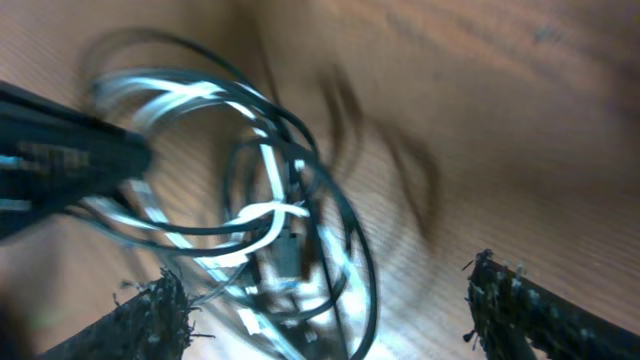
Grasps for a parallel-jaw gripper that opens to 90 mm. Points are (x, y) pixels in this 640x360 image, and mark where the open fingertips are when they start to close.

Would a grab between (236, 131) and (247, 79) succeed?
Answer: Yes

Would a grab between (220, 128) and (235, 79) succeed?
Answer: Yes

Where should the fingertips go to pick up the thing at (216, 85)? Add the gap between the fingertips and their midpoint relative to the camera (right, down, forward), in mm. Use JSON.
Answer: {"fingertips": [[250, 276], [255, 185]], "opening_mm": 62, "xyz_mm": [-44, 36, 223]}

